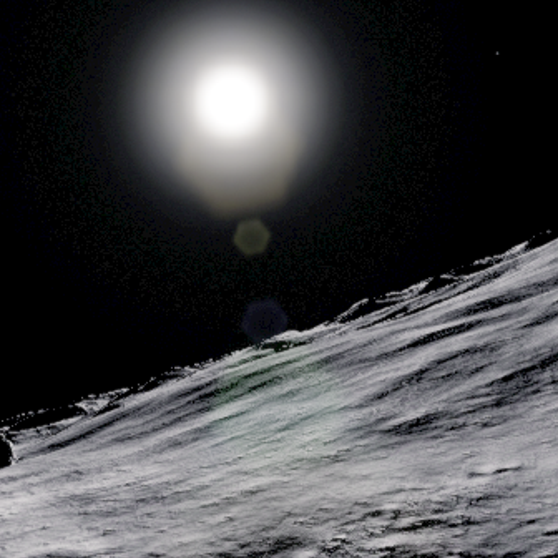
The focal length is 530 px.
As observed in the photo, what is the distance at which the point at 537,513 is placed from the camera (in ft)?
61.5

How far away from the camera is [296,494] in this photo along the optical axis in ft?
94.5

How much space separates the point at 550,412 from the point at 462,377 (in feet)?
50.3

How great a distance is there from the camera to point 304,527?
24.2 meters

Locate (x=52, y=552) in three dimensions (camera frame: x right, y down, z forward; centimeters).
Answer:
(-1281, 1544, 2952)

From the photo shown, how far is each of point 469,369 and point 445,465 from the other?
21333 millimetres

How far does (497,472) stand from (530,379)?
610 inches

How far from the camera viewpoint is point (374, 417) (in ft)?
133

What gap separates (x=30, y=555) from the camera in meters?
29.6

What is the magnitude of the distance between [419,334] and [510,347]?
3204cm

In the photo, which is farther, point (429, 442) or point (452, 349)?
point (452, 349)

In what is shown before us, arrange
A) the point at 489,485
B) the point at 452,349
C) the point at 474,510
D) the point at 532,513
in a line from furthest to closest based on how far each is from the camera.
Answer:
the point at 452,349
the point at 489,485
the point at 474,510
the point at 532,513

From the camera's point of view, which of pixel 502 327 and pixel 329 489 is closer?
pixel 329 489

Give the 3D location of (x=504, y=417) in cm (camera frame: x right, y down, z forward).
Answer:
(1271, 793, 3082)

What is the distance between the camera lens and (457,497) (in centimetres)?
2218

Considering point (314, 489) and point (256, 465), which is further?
point (256, 465)

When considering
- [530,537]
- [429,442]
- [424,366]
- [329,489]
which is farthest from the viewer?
[424,366]

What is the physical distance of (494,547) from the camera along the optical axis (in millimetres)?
17659

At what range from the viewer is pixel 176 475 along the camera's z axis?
42.2 metres

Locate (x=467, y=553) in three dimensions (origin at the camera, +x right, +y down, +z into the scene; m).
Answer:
(6.15, 9.06, 17.80)

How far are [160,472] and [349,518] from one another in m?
26.8

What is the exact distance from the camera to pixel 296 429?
45918mm

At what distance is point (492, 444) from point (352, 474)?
736 cm
